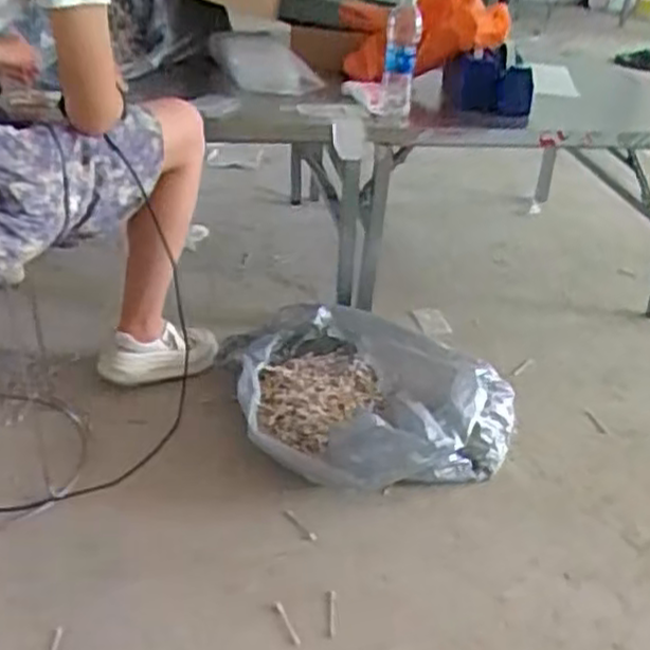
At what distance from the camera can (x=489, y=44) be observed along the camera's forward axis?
1.57 metres

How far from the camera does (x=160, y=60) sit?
59.32 inches

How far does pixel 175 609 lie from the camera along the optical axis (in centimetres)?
112.5

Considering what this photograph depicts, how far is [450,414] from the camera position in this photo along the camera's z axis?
1319 mm

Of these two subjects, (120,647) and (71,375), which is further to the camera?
(71,375)

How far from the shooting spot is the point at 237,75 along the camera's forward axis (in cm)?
146.4

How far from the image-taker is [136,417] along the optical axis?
1455 mm

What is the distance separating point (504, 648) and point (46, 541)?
27.18 inches

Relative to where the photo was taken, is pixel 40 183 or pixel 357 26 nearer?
pixel 40 183

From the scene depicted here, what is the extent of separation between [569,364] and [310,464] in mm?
722

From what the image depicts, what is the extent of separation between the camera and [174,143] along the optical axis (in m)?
1.28

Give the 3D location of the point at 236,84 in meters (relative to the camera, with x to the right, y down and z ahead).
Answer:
(-0.160, -0.437, 1.469)

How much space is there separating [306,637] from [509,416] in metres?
0.56

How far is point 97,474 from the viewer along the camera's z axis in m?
1.30

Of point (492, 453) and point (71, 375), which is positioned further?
point (71, 375)

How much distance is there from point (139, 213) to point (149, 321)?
0.607 ft

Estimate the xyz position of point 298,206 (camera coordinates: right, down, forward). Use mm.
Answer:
(-72, -320, 2174)

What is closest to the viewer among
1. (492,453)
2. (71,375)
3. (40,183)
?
(40,183)

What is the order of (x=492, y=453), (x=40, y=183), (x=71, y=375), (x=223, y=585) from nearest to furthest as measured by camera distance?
(x=40, y=183) → (x=223, y=585) → (x=492, y=453) → (x=71, y=375)

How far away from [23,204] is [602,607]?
0.98 m

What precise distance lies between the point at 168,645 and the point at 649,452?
953 mm

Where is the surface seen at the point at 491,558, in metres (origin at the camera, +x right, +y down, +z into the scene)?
(0.263, 0.368, 1.222)

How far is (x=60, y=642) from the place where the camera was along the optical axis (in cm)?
104.1
